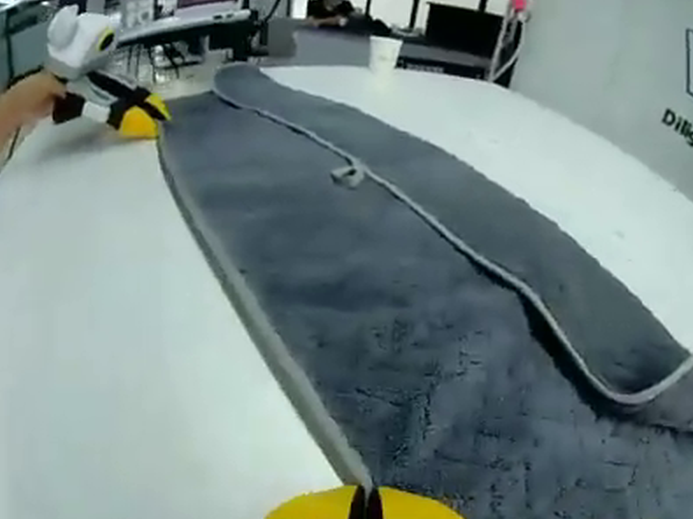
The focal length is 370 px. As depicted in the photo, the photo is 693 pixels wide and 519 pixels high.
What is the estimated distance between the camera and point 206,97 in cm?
47.8

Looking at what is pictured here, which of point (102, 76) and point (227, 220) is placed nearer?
point (227, 220)

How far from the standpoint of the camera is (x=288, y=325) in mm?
163

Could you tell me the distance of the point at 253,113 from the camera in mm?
410

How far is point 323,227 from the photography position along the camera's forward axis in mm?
227

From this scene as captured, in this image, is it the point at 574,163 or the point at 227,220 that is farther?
the point at 574,163

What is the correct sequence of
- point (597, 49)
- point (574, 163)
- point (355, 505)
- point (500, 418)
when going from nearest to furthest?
point (355, 505) < point (500, 418) < point (574, 163) < point (597, 49)

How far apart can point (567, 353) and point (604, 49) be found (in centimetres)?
269.3

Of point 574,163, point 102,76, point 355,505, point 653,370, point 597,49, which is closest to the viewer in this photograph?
point 355,505

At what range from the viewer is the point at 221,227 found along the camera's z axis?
221 millimetres

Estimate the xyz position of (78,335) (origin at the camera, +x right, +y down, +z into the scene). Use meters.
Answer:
(-0.135, 0.032, 0.149)

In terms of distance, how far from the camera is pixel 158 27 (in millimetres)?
466

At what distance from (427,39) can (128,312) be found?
9.833 ft

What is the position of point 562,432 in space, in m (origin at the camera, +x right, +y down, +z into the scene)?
(0.094, 0.071, 0.129)

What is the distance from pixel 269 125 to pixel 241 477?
0.348 meters

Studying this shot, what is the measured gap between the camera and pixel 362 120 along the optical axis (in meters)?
0.405

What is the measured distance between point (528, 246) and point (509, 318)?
0.252 feet

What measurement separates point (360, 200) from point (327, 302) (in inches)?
4.13

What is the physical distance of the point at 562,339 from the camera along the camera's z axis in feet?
0.550

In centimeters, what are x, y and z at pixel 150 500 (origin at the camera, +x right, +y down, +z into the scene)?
(-7.0, 8.1, 9.7)

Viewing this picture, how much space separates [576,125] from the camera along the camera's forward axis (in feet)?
2.596

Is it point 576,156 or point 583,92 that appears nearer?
point 576,156

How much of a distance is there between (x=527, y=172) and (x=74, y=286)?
426 mm
